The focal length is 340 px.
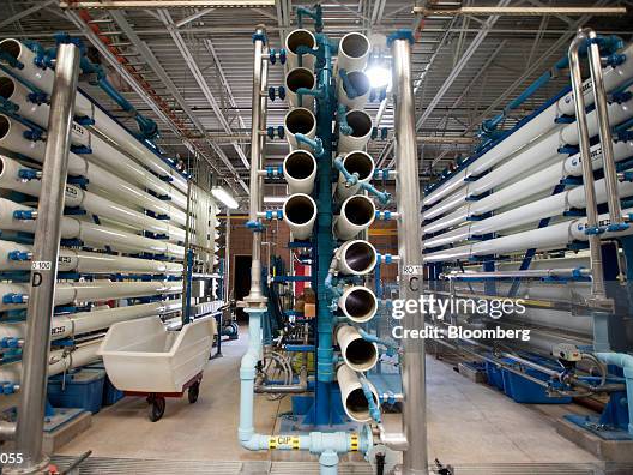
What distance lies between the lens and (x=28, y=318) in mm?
1935

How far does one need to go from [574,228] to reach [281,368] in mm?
2822

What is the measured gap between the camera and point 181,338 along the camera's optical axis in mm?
2807

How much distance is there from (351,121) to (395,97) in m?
0.41

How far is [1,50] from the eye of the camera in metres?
2.22

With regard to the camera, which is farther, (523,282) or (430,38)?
(430,38)

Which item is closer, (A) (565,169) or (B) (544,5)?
(A) (565,169)

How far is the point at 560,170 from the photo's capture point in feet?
9.16

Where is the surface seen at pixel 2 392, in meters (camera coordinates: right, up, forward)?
(-2.05, -1.02, 2.17)

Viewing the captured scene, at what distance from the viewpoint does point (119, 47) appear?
14.4ft

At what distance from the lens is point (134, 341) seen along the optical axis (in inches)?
127

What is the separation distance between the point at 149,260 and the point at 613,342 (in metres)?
4.56

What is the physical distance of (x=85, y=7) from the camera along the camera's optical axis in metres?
2.78

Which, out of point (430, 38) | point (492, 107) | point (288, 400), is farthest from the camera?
point (492, 107)

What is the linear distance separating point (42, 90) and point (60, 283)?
4.94ft

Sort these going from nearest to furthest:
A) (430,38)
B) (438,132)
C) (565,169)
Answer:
(565,169)
(430,38)
(438,132)

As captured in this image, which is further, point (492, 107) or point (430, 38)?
point (492, 107)

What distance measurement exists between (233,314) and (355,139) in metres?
6.67

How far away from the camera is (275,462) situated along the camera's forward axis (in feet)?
7.48

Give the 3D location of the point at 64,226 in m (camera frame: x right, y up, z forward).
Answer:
(-2.06, 0.09, 2.73)

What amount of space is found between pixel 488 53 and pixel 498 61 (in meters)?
0.32

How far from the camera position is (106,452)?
236 cm

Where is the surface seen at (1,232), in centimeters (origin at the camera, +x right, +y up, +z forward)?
(-222, 4, 234)
